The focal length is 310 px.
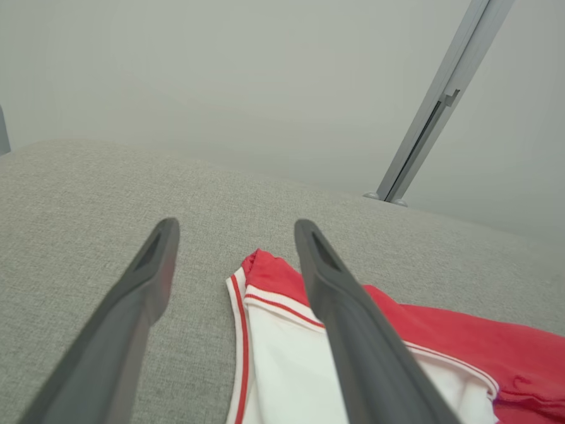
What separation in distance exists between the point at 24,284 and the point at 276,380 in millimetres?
182

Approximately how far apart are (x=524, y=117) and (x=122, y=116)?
0.878 meters

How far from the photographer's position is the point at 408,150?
0.721m

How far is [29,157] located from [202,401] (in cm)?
35.6

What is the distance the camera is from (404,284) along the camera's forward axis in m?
0.300

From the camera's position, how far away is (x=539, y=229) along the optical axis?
804mm

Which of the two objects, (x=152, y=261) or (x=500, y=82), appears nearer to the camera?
(x=152, y=261)

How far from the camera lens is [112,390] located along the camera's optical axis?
5.4 cm

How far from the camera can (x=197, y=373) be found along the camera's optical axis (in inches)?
7.14

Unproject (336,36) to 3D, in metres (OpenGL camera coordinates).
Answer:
(0.102, 0.338, -0.597)

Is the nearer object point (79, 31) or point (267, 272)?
point (267, 272)

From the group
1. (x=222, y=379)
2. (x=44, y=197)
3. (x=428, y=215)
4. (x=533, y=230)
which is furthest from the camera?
(x=533, y=230)

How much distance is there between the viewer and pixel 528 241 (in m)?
0.477

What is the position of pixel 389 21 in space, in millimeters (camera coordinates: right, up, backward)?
(197, 353, -583)

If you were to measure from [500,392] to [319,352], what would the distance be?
0.120 m

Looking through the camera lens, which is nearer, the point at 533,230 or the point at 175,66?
the point at 175,66

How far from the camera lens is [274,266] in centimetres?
24.1

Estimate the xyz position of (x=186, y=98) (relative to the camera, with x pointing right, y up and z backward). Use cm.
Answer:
(-21.4, 25.5, -66.7)

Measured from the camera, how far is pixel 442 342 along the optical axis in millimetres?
237

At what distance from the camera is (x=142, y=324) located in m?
0.068

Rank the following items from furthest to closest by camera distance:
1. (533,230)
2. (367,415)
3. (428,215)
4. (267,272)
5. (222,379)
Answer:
(533,230) → (428,215) → (267,272) → (222,379) → (367,415)

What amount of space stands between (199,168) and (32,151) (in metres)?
0.212

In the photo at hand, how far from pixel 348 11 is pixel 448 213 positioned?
520mm
